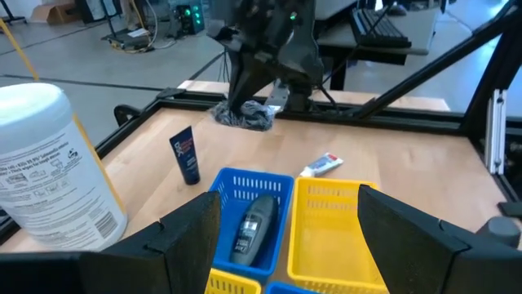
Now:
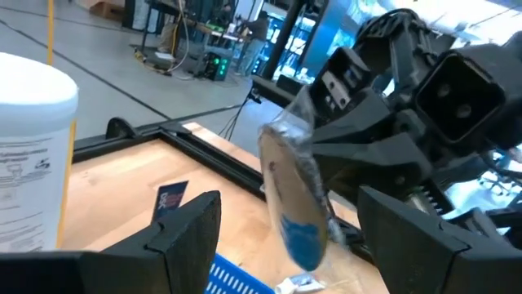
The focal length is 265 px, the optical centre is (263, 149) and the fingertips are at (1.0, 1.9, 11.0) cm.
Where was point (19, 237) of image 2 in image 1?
[90, 208]
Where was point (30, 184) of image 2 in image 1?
[73, 170]
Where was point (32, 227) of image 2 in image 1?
[94, 199]
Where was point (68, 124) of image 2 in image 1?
[70, 119]
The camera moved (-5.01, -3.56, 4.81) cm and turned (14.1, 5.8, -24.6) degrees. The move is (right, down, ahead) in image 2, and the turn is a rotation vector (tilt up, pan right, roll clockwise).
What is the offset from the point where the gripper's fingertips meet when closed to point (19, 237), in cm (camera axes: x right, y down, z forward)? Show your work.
Match in image 1: (90, 208)
Lens distortion: small
Without the rotation = (90, 208) rotated by (-14.1, -5.8, 24.6) degrees = (13, 189)
Parallax in y = 189 − 237 = -48 px
Pixels from centre = 189 − 149 = 40 px
Depth = (focal length × move down − pixels from centre × move ahead) / parallax = (265 × (-3.56) − 40 × 4.81) / (-48) = (-943.4 − 192.4) / (-48) = -1135.8 / (-48) = 23.7 cm
Right of the camera ≈ -22.1 cm
Down from the camera ≈ 7.9 cm
From the fingertips = (right, down, depth) − fingertips = (-22.1, 7.9, 23.7) − (1.0, 1.9, 11.0) = (-23.1, 6.0, 12.7) cm
Would the fingertips close on that exact spot? no
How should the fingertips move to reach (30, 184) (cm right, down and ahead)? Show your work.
Match in image 1: (73, 170)
Lens distortion: small
Without the rotation = (73, 170) rotated by (-14.1, -5.8, 24.6) degrees = (22, 143)
Parallax in y = 143 − 184 = -41 px
Pixels from centre = 143 − 149 = -6 px
Depth = (focal length × move down − pixels from centre × move ahead) / parallax = (265 × (-3.56) − (-6) × 4.81) / (-41) = (-943.4 − (-28.86)) / (-41) = -914.54 / (-41) = 22.3 cm
Right of the camera ≈ -19.8 cm
Down from the camera ≈ 2.9 cm
From the fingertips = (right, down, depth) − fingertips = (-19.8, 2.9, 22.3) − (1.0, 1.9, 11.0) = (-20.8, 1.0, 11.3) cm
Would the fingertips close on that exact spot? no
